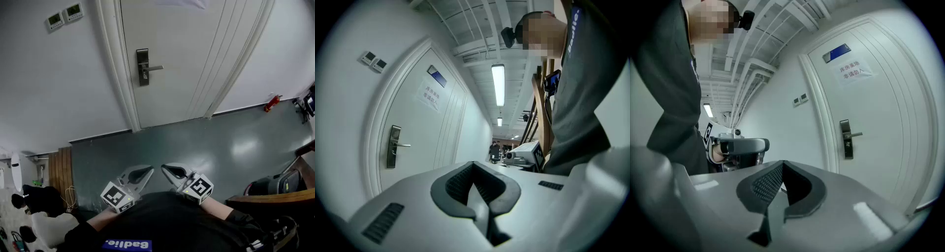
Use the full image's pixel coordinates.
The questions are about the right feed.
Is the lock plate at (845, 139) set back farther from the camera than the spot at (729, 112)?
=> Nope
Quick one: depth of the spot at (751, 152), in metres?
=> Approx. 0.119 m
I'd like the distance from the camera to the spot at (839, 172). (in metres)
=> Approx. 0.566 m
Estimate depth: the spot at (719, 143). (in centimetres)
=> Approx. 12.4 cm
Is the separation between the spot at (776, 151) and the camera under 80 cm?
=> Nope
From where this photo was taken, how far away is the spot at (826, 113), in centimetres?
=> Approx. 64.7 cm
